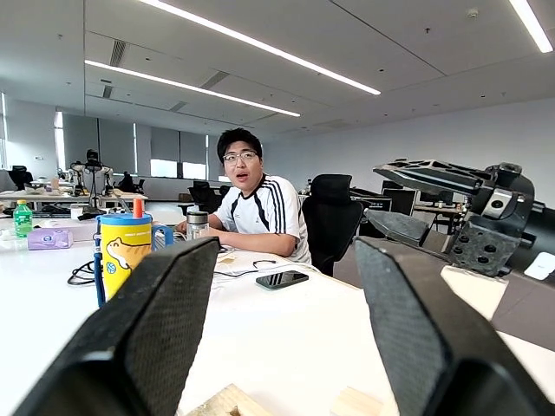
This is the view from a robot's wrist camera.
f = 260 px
Identify whichever of point (14, 394) and point (310, 317) lies farther from the camera.
point (310, 317)

Looking at this photo, what's the depth of point (481, 393)? (Unit: inches) Round it. Just the number.
2

In this image, which is closer: point (61, 300) or point (406, 174)?
point (406, 174)

Which of point (239, 133) and point (532, 230) is the camera farther from?
point (239, 133)

How distant is point (481, 393) from point (239, 133)? (Unit: inches) Round it. Just the number.
44

